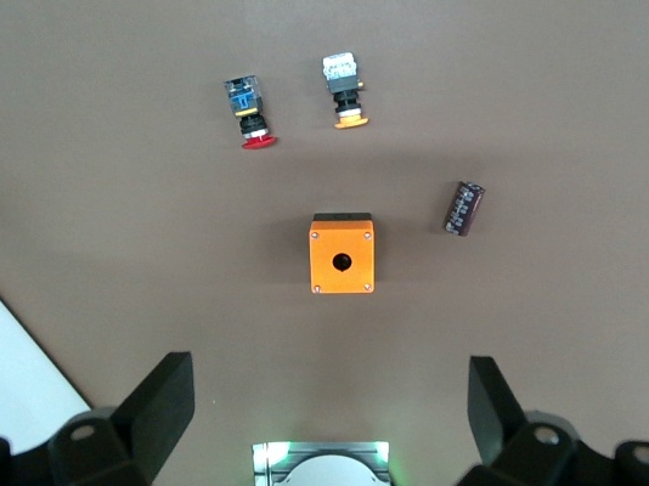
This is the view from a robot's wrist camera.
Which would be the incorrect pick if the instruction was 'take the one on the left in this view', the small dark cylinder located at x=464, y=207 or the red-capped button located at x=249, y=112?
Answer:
the small dark cylinder
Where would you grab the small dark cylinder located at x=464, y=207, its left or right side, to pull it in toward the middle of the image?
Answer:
left
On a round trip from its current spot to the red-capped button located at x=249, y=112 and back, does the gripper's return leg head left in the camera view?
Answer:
no
